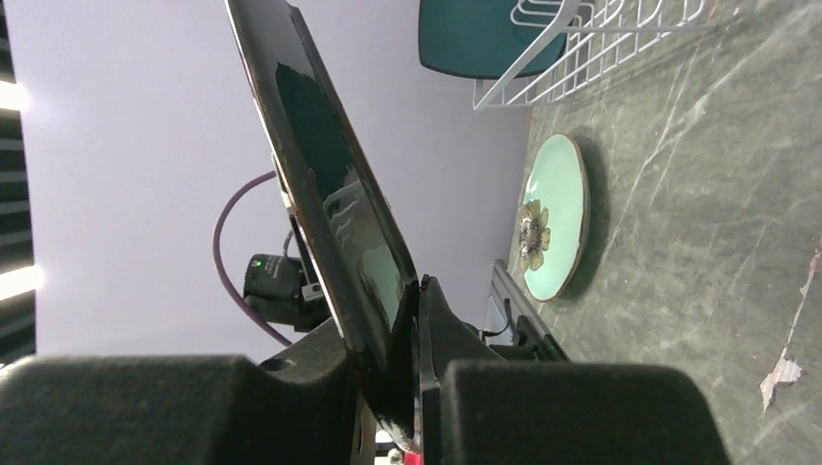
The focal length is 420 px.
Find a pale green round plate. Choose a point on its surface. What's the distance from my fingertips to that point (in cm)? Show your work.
Where the fingertips would meet: at (402, 283), depth: about 14.9 cm
Pale green round plate: at (554, 198), depth: about 52.2 cm
Forward = object depth - fingertip depth = 52.2 - 14.9 = 37.3 cm
Right of the fingertips: about 17.5 cm
Down from the fingertips: about -5.9 cm
Total distance = sqrt(forward^2 + right^2 + down^2) = sqrt(37.3^2 + 17.5^2 + (-5.9)^2) = 41.6 cm
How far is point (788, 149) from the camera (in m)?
0.221
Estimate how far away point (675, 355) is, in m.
0.293
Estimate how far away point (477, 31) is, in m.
0.508
